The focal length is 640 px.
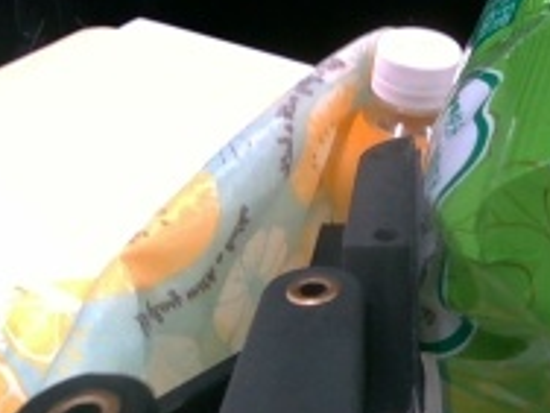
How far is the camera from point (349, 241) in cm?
8.0

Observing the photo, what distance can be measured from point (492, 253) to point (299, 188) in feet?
0.454

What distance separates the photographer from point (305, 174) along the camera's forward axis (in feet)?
0.693

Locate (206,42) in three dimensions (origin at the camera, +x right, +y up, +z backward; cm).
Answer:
(-5.7, 14.5, -57.3)

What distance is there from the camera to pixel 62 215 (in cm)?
39.9

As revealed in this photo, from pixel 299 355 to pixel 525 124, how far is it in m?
0.037

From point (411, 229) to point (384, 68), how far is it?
0.439ft

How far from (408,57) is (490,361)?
13.9 centimetres

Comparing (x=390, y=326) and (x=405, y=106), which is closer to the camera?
(x=390, y=326)

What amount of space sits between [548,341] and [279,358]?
37 millimetres

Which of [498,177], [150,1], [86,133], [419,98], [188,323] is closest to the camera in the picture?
[498,177]

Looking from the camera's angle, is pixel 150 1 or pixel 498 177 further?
pixel 150 1

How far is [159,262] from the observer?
168 millimetres

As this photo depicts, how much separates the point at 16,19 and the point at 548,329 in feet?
5.185

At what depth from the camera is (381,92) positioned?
0.209 meters

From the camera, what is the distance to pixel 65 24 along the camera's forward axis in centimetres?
151.5

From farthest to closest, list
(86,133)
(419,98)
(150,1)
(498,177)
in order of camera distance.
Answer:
(150,1)
(86,133)
(419,98)
(498,177)

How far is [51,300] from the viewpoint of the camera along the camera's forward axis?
0.938ft

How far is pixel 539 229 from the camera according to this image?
0.242 feet

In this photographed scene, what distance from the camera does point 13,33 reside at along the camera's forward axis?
1.497m

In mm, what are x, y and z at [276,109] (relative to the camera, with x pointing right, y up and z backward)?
(1, 31, -203)

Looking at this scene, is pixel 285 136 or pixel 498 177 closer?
pixel 498 177

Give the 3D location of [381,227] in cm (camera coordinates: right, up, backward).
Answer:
(1.4, -0.3, -8.1)
